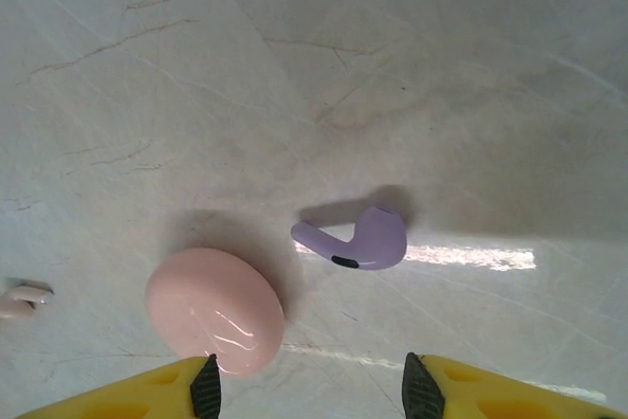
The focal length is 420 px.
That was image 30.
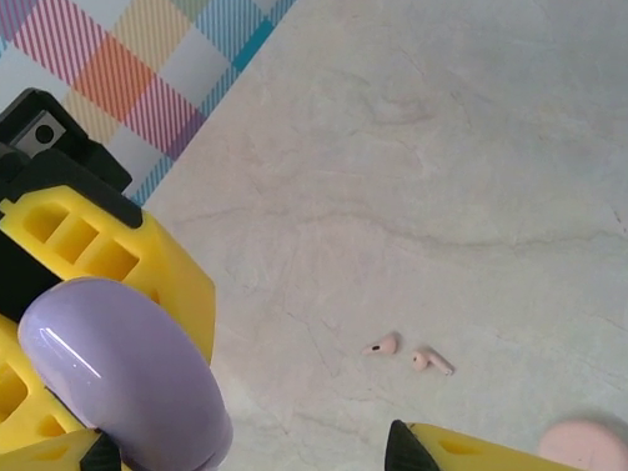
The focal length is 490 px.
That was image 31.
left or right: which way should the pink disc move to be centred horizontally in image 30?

right

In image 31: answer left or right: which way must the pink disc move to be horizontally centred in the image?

left

